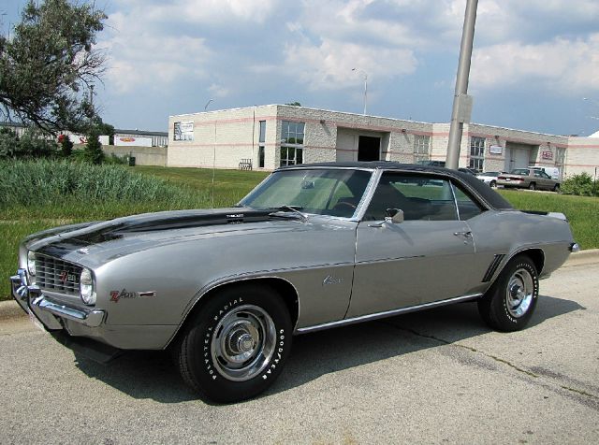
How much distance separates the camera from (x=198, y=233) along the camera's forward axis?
3723mm

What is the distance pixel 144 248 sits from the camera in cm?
338

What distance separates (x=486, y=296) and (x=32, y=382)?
13.0 feet

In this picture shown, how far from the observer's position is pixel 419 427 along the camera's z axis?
3482 mm

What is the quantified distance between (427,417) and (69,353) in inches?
109

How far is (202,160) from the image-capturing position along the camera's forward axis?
5922cm

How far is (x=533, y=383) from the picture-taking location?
4273mm

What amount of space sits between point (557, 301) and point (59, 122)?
14.4 meters

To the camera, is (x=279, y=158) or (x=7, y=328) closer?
(x=7, y=328)

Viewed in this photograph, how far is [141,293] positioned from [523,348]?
3545 millimetres

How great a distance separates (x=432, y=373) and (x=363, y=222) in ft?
4.21

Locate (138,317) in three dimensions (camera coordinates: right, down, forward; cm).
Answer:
(-93, 55, 329)

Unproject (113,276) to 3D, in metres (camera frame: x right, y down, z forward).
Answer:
(-1.04, 0.30, 3.19)

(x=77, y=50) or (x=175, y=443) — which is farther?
(x=77, y=50)

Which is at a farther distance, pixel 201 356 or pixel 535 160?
pixel 535 160

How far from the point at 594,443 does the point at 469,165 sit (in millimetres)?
57726

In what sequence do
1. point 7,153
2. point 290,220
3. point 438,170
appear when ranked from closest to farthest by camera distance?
point 290,220, point 438,170, point 7,153

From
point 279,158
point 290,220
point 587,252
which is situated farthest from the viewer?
point 279,158

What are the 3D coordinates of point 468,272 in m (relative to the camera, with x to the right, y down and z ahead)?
(1.51, 0.45, 5.07)

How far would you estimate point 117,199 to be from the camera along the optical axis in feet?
38.8

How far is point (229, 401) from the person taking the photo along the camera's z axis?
144 inches

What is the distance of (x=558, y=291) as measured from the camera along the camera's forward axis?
764 cm

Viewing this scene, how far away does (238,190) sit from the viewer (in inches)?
707
